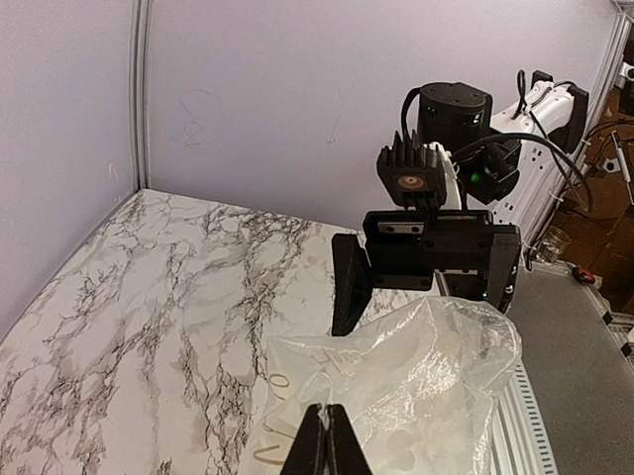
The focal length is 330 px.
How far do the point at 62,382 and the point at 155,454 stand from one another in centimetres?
16.5

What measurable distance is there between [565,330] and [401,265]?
601 mm

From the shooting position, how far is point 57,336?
370 millimetres

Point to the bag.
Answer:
(416,386)

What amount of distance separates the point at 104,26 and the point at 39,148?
269 millimetres

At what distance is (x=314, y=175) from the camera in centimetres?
73.6

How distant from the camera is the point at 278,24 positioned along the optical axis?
0.556 meters

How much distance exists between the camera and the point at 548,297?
0.681 meters

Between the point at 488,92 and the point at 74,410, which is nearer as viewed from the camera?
the point at 74,410

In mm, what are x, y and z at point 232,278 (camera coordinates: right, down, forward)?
(-155, 58, 555)

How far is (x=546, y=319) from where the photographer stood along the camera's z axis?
0.612 meters

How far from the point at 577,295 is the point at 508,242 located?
764 millimetres

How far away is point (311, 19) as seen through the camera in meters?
0.548

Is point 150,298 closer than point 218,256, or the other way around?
point 150,298

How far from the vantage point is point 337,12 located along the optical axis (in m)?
0.537

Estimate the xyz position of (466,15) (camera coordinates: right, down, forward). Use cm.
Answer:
(28.1, -45.1, 51.1)

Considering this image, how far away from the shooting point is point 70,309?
416 mm

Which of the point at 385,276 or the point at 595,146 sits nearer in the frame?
the point at 385,276
